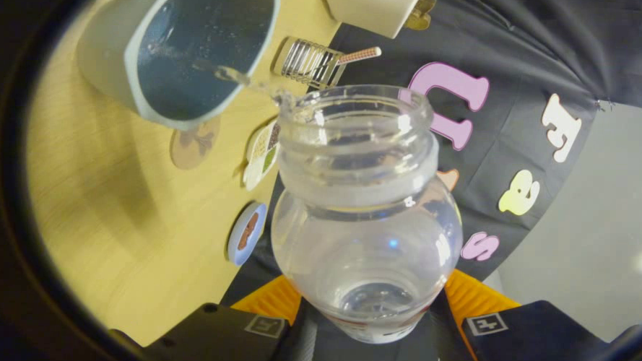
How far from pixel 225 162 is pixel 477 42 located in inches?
38.51

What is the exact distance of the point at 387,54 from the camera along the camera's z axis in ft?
2.354

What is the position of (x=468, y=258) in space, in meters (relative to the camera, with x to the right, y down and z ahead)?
(0.738, 0.494, 1.005)

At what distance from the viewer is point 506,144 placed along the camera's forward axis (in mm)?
760

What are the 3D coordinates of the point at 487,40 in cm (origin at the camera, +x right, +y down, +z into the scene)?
(61.6, -65.0, 60.3)

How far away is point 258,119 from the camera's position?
40.9 centimetres

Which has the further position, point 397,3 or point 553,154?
point 553,154

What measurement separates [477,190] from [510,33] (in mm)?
828

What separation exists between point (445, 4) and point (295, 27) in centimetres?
74.2

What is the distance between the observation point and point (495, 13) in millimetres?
508

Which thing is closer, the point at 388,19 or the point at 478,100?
the point at 388,19

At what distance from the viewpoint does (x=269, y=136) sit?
0.484 metres

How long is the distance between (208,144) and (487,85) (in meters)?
0.963

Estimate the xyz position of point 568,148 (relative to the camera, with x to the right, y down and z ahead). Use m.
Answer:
(1.242, -0.173, 0.699)

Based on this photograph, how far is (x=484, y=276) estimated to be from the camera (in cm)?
106.7

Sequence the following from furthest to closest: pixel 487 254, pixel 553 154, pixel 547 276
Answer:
pixel 547 276 → pixel 487 254 → pixel 553 154

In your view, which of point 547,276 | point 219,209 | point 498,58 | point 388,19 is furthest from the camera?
point 547,276

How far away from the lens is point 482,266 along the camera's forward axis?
103.2 cm

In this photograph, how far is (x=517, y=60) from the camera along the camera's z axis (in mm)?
600

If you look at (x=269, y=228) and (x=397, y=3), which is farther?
(x=269, y=228)

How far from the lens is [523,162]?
777 millimetres

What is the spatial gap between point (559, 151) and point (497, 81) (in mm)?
571

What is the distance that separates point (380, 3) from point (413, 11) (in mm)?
101
